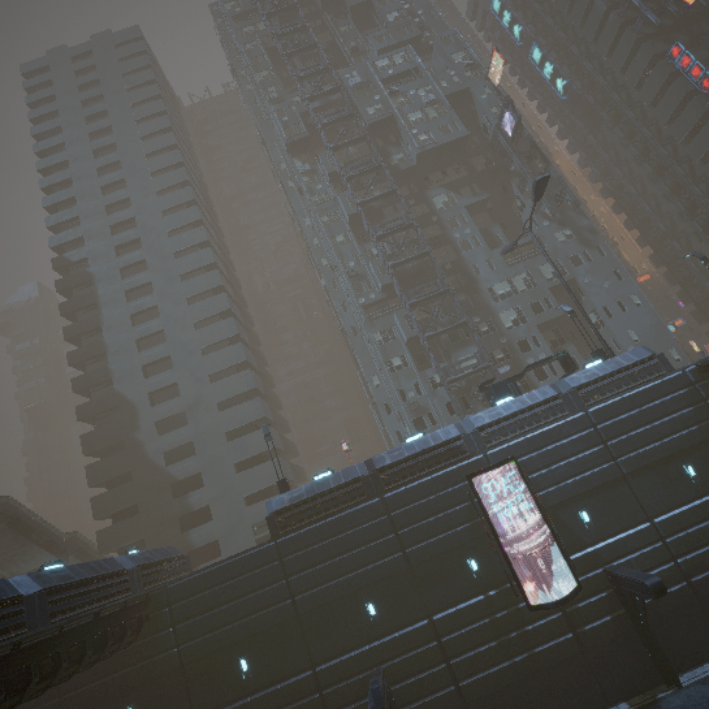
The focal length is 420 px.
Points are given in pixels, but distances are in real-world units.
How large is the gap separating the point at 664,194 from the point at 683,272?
31.0 feet

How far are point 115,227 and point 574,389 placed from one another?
4915 cm

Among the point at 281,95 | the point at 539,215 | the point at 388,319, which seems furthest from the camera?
the point at 281,95

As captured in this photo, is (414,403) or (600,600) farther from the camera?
(414,403)

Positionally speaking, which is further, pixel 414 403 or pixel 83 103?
pixel 83 103

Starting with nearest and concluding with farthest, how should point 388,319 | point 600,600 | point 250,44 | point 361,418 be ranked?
point 600,600, point 388,319, point 250,44, point 361,418

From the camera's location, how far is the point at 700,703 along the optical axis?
53.7 feet

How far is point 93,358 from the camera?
42.0 m

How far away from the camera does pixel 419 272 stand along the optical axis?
4092 centimetres

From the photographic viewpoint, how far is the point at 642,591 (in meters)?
17.2

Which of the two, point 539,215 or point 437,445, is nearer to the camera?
point 437,445

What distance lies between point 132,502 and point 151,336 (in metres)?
16.1

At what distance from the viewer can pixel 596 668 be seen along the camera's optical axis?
61.7 feet

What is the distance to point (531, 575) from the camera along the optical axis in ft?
65.9

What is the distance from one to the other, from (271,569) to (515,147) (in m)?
48.0

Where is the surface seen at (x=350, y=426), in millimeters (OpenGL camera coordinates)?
(-674, -11891, -68479)

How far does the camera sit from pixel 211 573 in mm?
21110

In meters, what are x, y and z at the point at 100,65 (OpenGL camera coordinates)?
(-33.90, 38.49, -56.25)

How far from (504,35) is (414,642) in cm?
7913

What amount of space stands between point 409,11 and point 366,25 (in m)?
5.88

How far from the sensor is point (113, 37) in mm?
58029

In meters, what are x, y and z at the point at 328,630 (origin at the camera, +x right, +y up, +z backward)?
(-1.28, -13.48, -20.06)

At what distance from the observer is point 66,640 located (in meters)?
15.4
